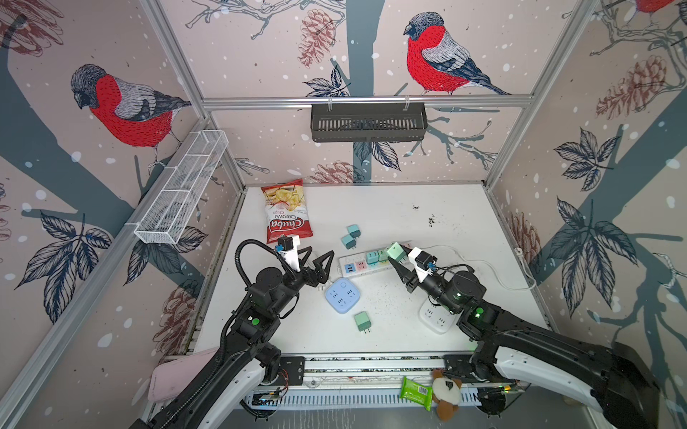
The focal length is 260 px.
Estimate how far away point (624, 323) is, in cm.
63.8
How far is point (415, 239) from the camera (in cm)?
101.8
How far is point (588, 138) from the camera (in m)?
0.71
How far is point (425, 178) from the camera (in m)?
1.26
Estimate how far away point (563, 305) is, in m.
0.83
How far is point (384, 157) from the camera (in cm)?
117.5
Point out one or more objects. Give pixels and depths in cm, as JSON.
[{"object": "blue cube power socket", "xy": [341, 293], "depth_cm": 87.7}, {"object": "teal plug adapter", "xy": [354, 229], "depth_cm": 104.5}, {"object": "green plug adapter", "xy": [364, 324], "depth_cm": 81.5}]
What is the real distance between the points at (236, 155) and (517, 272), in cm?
121.6
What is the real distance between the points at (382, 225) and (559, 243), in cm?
59.0
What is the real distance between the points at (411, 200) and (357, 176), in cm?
28.1
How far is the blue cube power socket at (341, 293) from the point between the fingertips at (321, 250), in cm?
21.9
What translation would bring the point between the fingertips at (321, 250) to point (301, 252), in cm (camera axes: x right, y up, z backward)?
-5.9, -0.7, -0.1
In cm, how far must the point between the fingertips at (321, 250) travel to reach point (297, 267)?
10.6
